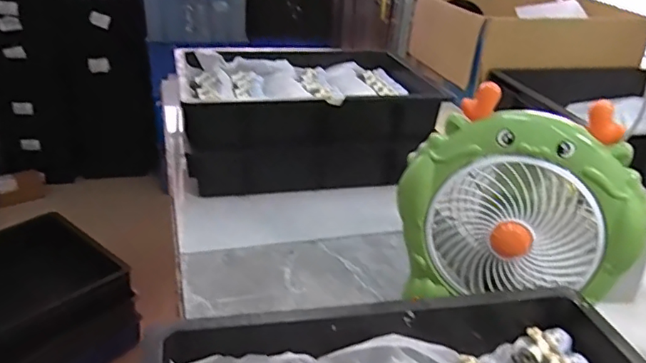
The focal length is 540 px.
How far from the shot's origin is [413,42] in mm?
1529

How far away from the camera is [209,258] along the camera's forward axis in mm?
769

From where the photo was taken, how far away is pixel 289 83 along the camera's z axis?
39.94 inches

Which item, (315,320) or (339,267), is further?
(339,267)

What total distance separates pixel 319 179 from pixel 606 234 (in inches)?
19.86

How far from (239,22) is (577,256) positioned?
225.6cm

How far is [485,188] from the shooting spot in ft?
1.912

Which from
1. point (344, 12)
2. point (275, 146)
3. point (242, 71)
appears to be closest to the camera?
point (275, 146)

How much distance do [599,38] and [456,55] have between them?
356 mm

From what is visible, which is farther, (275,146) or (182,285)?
(275,146)

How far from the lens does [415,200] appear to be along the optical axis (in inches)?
23.47

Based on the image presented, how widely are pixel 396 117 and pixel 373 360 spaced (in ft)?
1.493

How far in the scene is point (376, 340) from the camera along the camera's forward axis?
1.722 feet

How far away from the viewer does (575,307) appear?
55.9cm

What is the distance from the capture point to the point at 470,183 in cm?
58.3

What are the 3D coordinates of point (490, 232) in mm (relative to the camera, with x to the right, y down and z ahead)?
(182, 56, 591)

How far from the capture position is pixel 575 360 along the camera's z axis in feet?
1.745

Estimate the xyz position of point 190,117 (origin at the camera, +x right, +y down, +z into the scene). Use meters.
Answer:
(-0.211, -0.102, 0.863)

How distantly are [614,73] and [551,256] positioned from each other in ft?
3.339

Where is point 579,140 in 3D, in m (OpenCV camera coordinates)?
(0.254, -0.041, 0.536)

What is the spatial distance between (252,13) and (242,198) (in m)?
1.817

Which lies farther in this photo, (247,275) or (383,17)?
(383,17)

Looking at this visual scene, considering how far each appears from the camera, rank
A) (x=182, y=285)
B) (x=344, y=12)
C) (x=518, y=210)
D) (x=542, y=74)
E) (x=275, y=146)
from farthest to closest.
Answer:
(x=344, y=12)
(x=542, y=74)
(x=275, y=146)
(x=182, y=285)
(x=518, y=210)
